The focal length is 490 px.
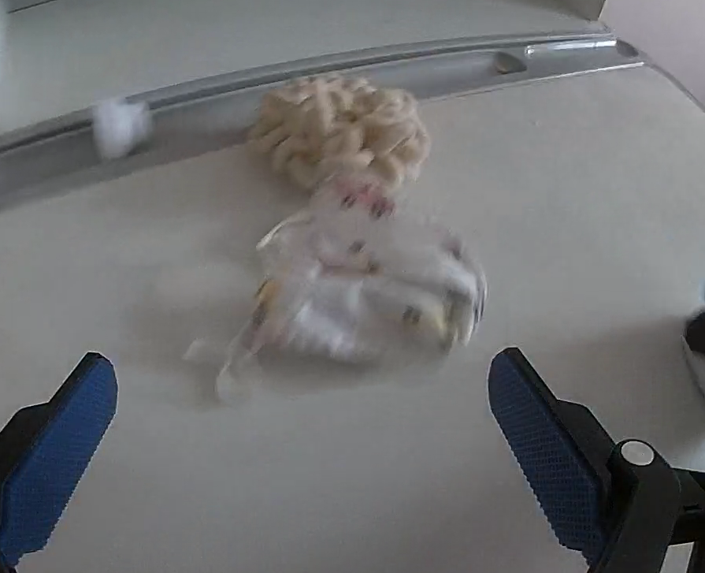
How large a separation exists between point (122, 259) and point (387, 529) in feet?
0.428

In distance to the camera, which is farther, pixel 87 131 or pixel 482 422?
pixel 87 131

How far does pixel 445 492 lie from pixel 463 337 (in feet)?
0.165

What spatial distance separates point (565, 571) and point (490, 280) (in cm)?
11.5

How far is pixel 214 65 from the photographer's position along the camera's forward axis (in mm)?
232

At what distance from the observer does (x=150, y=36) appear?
0.242 meters

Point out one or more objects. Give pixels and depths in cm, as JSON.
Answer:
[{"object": "crumpled white patterned cloth", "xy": [367, 290], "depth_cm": 15.1}, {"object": "cream knotted cushion", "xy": [347, 132], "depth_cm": 16.6}, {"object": "white desk", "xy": [296, 539], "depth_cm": 12.7}]

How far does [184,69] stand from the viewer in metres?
0.228

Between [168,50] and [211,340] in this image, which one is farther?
[168,50]

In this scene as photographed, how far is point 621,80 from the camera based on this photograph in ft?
1.004

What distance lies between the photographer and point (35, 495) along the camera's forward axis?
0.065 meters

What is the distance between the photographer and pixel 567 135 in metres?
0.249

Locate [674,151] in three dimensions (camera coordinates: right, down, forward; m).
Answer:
(0.223, -0.081, 0.267)

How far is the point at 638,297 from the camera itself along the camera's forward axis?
0.640ft

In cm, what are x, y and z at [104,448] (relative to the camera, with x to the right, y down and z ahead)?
(-7.4, 5.2, 12.9)

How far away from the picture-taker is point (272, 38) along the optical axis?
0.255 m

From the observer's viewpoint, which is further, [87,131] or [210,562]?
[87,131]

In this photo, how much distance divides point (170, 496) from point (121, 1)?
1.022ft
